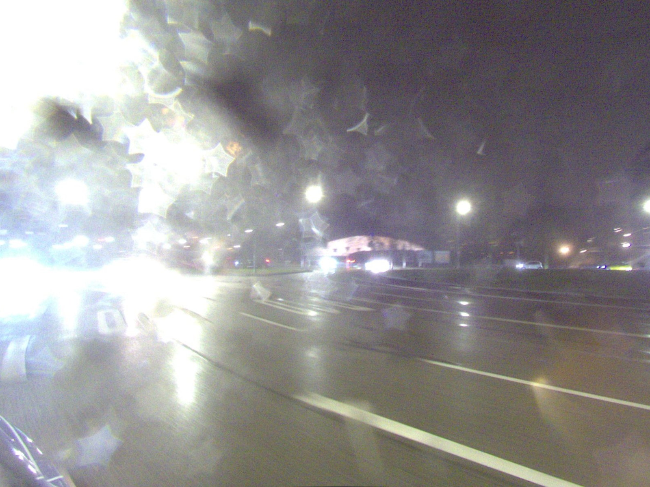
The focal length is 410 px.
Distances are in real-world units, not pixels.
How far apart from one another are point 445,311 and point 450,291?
565cm

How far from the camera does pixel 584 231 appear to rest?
65.2 metres

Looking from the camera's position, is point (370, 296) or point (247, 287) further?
point (247, 287)

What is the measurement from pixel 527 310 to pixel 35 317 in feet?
40.6

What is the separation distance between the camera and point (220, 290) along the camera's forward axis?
18.5m

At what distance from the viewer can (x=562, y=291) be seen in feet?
45.1

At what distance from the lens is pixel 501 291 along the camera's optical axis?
47.7 ft

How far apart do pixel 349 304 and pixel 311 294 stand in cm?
409

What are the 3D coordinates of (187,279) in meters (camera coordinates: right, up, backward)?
(-9.56, -2.46, -28.65)

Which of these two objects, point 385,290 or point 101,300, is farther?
point 385,290

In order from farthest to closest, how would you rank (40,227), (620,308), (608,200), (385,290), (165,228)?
(608,200), (40,227), (165,228), (385,290), (620,308)

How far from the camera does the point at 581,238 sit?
210ft

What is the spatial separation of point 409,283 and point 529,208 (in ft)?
191

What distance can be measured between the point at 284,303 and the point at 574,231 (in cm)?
6826

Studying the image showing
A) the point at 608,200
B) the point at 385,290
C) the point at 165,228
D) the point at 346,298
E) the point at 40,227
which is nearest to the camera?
the point at 346,298

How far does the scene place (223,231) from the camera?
178ft

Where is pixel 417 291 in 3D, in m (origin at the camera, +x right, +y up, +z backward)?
(3.76, -1.89, -16.26)

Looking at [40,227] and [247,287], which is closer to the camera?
[247,287]

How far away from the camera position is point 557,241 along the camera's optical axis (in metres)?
64.0

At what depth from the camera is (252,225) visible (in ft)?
99.2

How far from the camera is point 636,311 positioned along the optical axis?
9.96m

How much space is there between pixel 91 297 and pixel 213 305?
637 cm

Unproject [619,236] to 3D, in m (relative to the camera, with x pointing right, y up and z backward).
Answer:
(46.79, 1.04, -62.40)
